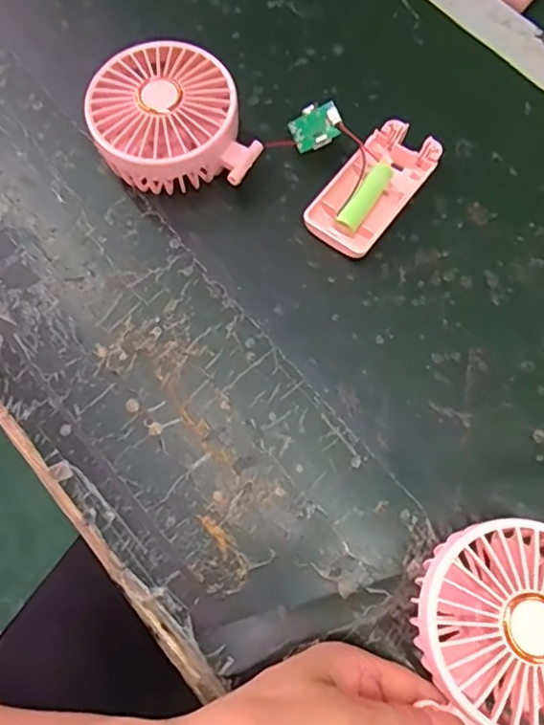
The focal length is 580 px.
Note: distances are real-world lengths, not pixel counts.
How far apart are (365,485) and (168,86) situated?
0.255m

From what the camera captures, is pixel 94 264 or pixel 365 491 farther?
pixel 94 264

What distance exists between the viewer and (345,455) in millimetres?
313

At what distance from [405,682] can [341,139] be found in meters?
0.300

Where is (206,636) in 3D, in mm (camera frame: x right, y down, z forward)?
(-32, 135, 283)

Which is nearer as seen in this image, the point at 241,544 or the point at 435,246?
the point at 241,544

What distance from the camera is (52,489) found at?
310 mm

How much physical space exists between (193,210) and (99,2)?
0.616 ft

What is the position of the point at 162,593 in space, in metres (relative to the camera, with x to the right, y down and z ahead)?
(-0.055, 0.117, 0.291)

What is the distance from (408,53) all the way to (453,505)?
305mm

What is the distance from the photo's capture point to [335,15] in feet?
1.355

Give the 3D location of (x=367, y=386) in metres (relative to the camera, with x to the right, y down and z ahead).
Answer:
(0.054, 0.014, 0.327)

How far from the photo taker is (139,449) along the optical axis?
31.6 cm

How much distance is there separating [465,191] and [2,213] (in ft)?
0.959

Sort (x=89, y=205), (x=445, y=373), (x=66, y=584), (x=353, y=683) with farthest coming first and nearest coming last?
(x=66, y=584)
(x=89, y=205)
(x=445, y=373)
(x=353, y=683)

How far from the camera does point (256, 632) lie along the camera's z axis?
0.927ft

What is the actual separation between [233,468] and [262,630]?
8.2cm

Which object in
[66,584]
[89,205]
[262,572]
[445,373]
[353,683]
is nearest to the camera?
[353,683]

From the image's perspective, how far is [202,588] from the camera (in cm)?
29.1

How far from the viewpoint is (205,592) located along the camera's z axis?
29.1 centimetres

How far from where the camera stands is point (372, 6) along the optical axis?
410mm

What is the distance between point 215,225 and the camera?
1.170 ft
